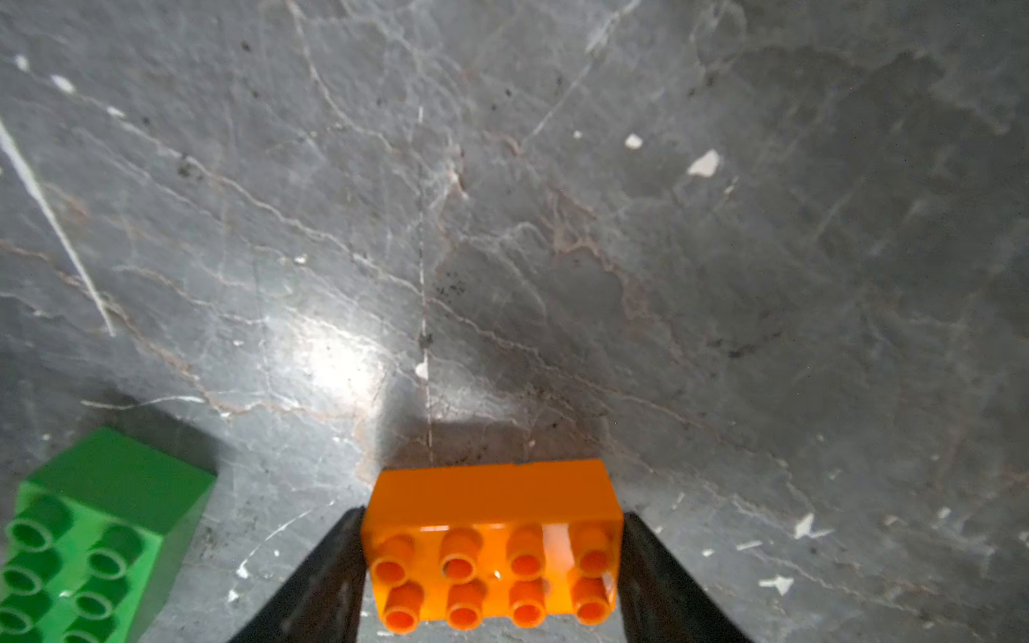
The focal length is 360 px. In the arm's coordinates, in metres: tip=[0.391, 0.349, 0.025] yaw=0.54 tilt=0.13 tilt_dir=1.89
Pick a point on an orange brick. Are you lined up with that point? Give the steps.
Orange brick: pixel (493, 548)
Where the gripper would land: (499, 528)
Offset right in the picture: about -0.001 m
Offset up in the picture: about 0.004 m
Picture right, in the arm's axes = (cos(yaw), sin(yaw)) = (cos(0.54), sin(0.54)) = (0.858, 0.514)
Picture up, in the arm's axes = (-sin(yaw), cos(yaw)) = (-0.514, 0.858)
Move = offset right * picture right + offset up * picture up = -0.001 * (0.858, 0.514) + 0.004 * (-0.514, 0.858) = (-0.003, 0.003) m
New position = tip + move = (0.391, 0.349) + (-0.003, 0.003) = (0.388, 0.352) m
Length of the move = sqrt((-0.003)^2 + 0.003^2) = 0.004 m
Lined up (within 0.02 m)? 0.004 < 0.02, so yes
